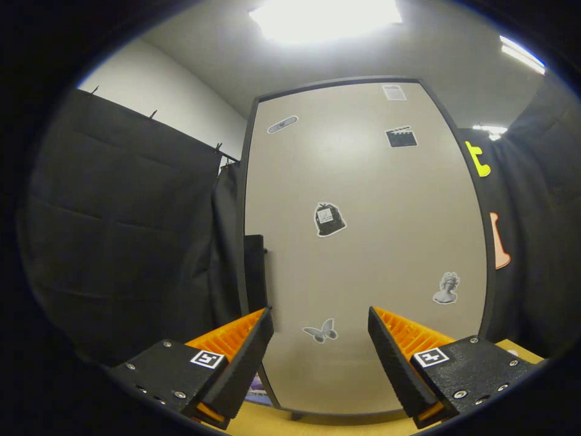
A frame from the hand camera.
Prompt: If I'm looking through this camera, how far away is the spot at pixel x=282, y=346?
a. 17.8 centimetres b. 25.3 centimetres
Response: b. 25.3 centimetres

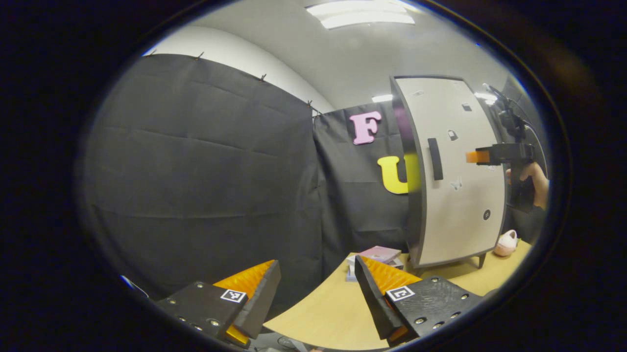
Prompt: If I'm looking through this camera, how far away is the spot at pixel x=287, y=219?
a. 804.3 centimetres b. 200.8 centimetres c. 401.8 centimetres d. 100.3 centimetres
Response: d. 100.3 centimetres

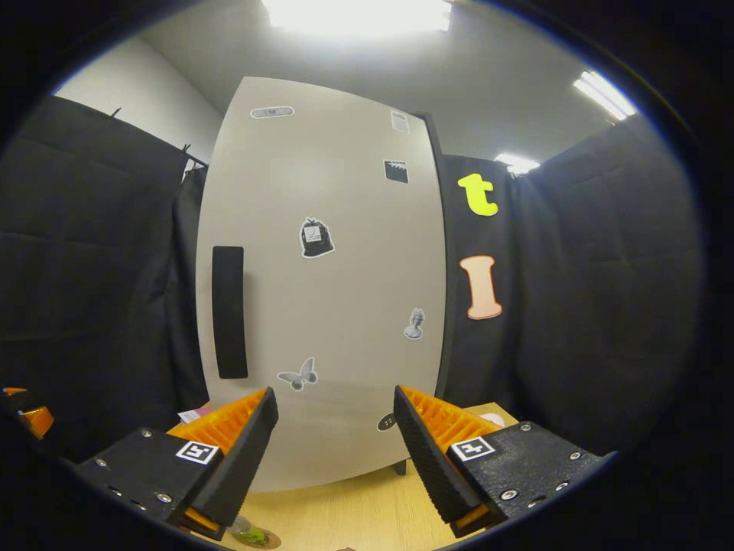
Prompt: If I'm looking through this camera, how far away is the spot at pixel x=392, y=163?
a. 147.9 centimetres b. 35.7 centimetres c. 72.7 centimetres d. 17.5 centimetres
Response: b. 35.7 centimetres

